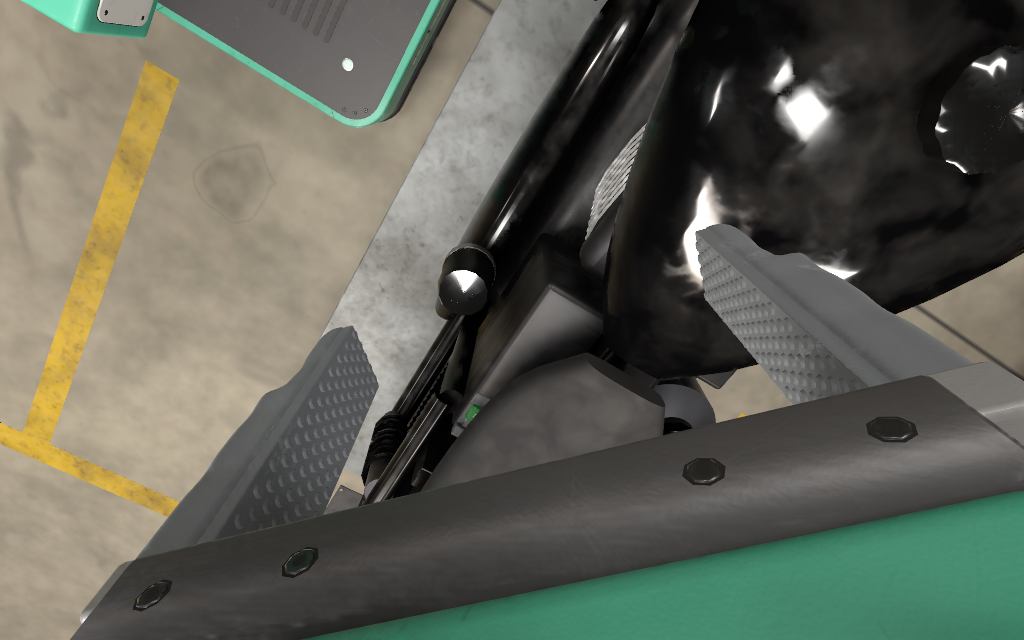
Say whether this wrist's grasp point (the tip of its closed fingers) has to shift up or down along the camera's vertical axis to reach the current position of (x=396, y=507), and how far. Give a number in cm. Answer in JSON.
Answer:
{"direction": "down", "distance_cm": 2.7}

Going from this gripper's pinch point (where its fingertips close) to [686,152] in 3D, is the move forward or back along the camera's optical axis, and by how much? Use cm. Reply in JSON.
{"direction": "forward", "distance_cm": 24.1}

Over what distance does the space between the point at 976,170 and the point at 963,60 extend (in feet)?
0.211

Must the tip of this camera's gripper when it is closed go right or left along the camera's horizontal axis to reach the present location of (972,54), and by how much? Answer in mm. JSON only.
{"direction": "right", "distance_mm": 263}

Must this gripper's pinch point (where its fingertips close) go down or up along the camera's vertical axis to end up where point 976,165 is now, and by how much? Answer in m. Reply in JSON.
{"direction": "up", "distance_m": 0.090}

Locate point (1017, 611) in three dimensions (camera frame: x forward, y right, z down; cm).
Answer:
(4.3, 3.7, 2.2)

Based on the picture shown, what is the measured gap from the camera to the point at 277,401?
0.480ft

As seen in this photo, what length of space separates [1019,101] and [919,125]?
47 millimetres

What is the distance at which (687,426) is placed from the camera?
726 millimetres

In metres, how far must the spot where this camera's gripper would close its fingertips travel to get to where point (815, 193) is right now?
0.310

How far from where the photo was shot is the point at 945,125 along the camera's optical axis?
1.103 feet

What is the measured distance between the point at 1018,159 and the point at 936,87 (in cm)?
6.6

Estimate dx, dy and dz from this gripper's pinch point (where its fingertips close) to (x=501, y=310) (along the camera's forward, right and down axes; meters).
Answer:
(0.617, -0.020, -0.011)

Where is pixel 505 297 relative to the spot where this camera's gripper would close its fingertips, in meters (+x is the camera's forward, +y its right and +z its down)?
(0.642, -0.014, -0.030)

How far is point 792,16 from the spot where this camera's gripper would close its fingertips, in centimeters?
30.4

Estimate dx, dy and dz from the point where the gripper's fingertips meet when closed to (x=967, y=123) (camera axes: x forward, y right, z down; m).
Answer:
(0.148, 0.258, -0.111)

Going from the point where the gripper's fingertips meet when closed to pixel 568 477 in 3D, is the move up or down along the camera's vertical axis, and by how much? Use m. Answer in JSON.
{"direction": "down", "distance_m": 0.022}

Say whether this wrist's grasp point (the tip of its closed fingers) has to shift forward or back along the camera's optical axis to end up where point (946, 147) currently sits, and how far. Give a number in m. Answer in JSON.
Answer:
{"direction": "forward", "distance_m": 0.156}

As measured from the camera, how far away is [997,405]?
0.075 m

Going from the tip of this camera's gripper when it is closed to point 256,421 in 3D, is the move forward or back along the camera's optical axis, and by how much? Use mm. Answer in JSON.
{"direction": "back", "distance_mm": 46}
